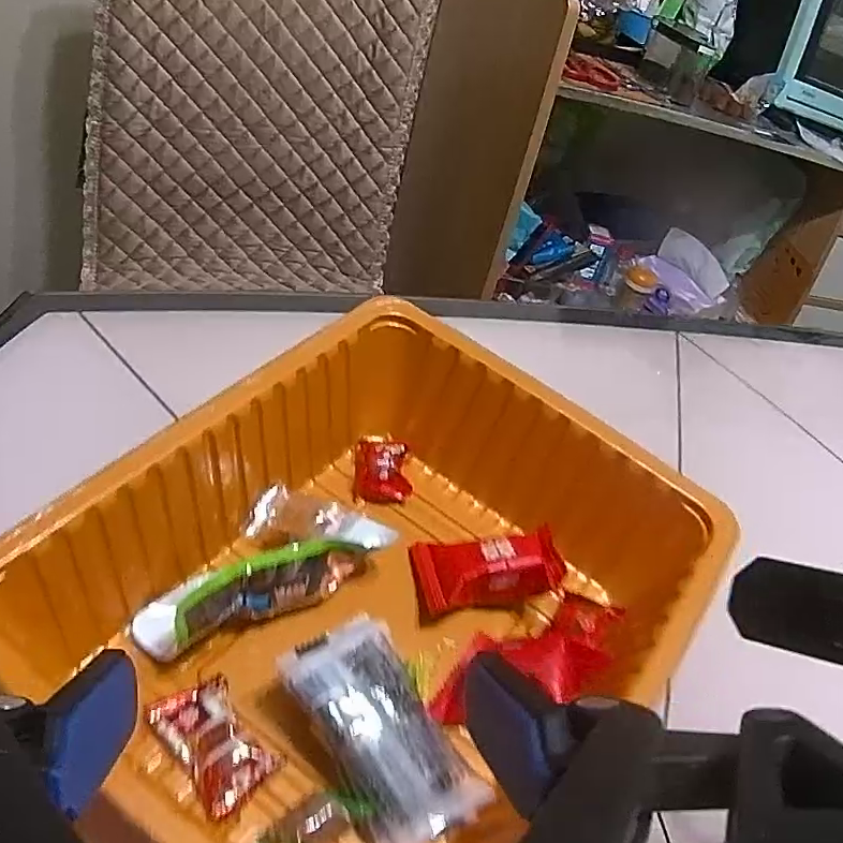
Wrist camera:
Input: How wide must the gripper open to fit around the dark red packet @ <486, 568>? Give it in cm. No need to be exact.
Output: 3cm
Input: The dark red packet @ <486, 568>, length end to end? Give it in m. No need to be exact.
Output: 0.07m
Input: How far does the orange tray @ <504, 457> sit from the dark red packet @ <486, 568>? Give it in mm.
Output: 73mm
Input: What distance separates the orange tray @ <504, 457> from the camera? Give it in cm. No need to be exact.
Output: 39cm
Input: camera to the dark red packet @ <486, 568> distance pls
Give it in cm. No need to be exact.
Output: 34cm
